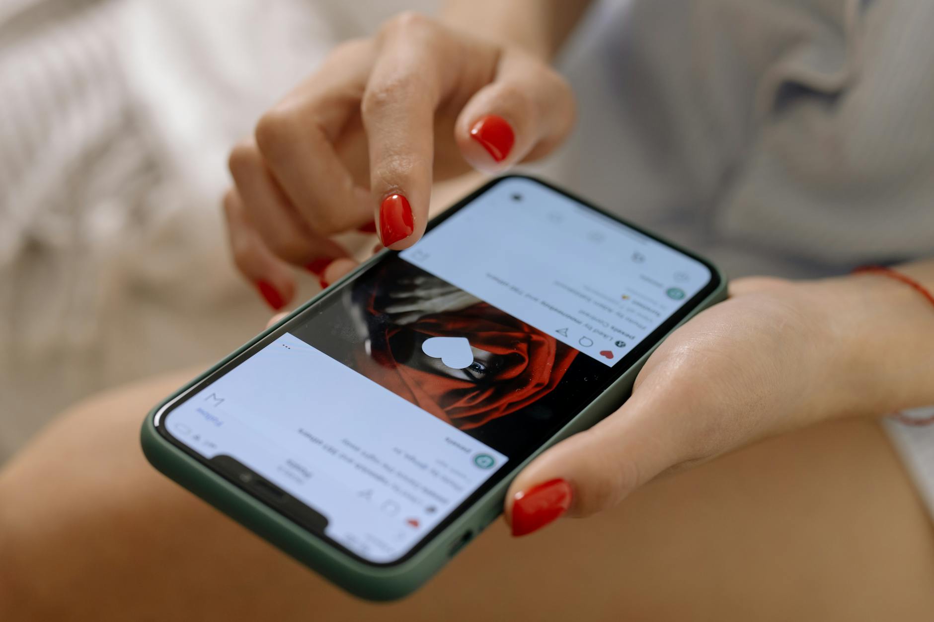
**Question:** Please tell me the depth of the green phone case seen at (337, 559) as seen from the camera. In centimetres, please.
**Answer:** About 26.8 centimetres

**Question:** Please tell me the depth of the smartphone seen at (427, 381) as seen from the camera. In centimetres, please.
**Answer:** About 30.4 centimetres

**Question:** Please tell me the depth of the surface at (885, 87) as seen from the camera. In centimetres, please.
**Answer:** About 36.5 centimetres

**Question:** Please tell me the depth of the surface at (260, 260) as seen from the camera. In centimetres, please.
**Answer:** About 38.6 centimetres

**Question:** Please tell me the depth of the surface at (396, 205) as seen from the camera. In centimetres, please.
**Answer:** About 31.0 centimetres

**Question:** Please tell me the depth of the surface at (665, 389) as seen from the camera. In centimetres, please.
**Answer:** About 27.9 centimetres

